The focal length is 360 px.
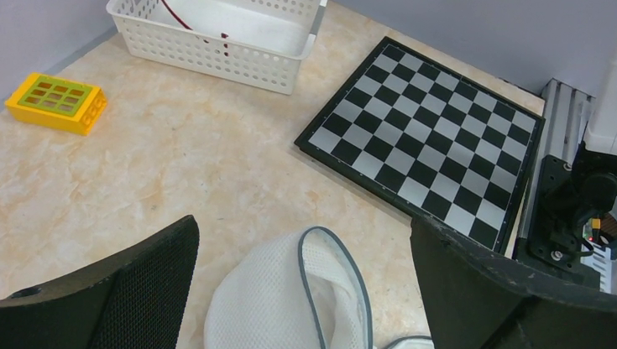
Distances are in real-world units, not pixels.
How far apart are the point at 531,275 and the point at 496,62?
2.584 feet

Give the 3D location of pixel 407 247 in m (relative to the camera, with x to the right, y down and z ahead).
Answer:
(0.130, 0.097, 0.478)

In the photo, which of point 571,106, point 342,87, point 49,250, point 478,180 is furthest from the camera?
point 571,106

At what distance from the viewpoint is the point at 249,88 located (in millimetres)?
584

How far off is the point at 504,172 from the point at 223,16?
1.798 feet

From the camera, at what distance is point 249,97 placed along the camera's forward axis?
57.3cm

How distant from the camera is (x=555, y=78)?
0.720 m

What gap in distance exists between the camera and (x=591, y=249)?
1.642 feet

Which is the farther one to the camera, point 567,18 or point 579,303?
point 567,18

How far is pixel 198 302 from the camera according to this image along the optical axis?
401 mm

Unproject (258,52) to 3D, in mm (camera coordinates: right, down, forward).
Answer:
(-73, -175, 520)

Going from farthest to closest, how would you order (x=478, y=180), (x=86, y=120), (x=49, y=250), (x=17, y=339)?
(x=478, y=180) → (x=86, y=120) → (x=49, y=250) → (x=17, y=339)

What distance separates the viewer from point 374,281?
0.447m

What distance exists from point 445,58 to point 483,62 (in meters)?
0.117

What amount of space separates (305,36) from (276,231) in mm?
385

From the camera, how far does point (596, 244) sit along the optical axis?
52.5 centimetres

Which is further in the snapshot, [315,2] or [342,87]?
[315,2]

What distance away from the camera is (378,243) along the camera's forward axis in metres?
0.475

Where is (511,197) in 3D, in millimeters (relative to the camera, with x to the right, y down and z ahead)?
(293, 33, 524)

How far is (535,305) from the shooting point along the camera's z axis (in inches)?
2.70

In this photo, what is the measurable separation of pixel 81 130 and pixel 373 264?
0.426m

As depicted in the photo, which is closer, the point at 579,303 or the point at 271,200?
the point at 579,303

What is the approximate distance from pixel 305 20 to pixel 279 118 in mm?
230
